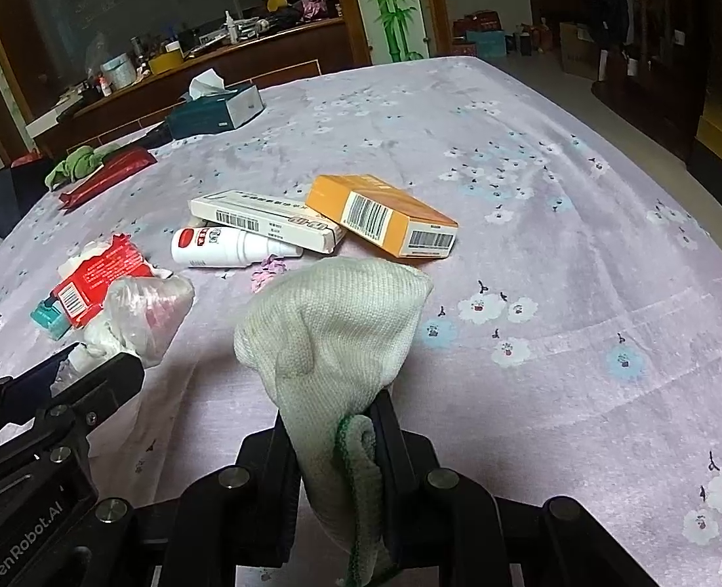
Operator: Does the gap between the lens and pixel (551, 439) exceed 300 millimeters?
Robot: No
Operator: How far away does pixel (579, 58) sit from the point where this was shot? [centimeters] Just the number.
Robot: 261.1
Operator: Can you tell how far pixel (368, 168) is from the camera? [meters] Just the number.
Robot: 0.354
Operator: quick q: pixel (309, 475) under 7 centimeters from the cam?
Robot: No
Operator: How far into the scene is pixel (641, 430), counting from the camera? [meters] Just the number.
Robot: 0.136
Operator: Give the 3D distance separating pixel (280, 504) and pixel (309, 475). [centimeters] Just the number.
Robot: 1.9
